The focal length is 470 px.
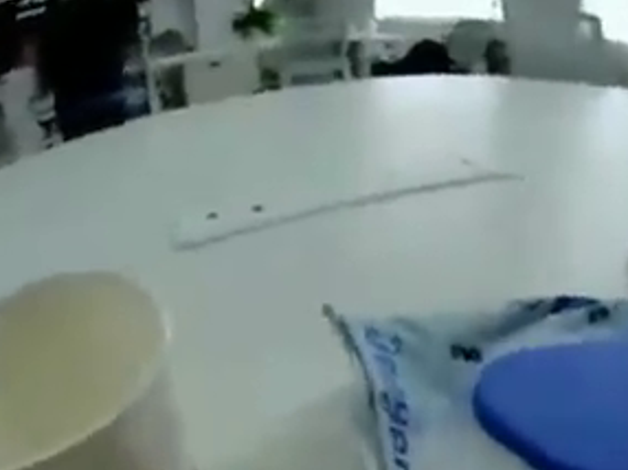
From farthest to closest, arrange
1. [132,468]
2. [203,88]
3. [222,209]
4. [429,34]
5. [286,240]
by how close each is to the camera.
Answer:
[429,34] > [203,88] > [222,209] > [286,240] > [132,468]

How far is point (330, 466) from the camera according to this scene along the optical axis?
0.469ft

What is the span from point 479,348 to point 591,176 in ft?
1.032

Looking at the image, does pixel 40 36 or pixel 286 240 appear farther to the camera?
pixel 40 36

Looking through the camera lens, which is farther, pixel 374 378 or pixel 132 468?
pixel 374 378

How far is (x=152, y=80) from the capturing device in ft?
8.586

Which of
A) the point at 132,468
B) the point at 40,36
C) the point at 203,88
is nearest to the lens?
the point at 132,468

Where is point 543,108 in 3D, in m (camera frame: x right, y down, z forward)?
(0.361, -0.227, 0.688)

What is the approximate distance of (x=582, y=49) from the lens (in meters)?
1.266

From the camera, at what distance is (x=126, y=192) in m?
0.427

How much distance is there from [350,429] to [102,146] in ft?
2.089

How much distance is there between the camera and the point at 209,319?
8.95 inches

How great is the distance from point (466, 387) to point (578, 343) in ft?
0.189

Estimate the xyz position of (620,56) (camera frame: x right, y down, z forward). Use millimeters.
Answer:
(1571, -1098, 2033)

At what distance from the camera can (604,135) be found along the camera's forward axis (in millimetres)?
554

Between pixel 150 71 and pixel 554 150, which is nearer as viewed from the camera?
pixel 554 150

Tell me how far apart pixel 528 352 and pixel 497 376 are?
22mm

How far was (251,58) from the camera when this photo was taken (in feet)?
9.472

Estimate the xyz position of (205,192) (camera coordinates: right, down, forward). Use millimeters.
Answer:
(-92, -39, 392)

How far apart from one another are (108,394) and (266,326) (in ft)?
0.367

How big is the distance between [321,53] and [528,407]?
10.364 feet

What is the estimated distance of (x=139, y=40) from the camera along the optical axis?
2.276 metres

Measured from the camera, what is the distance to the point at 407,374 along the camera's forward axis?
0.516 feet
